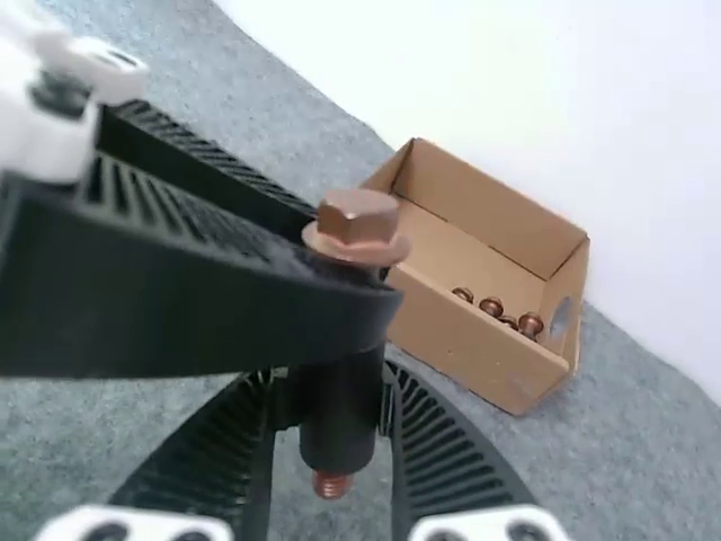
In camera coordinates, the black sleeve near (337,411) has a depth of 11.9 centimeters.
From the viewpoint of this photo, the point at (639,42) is 41.4 centimeters away.
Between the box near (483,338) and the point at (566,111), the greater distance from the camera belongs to the point at (566,111).
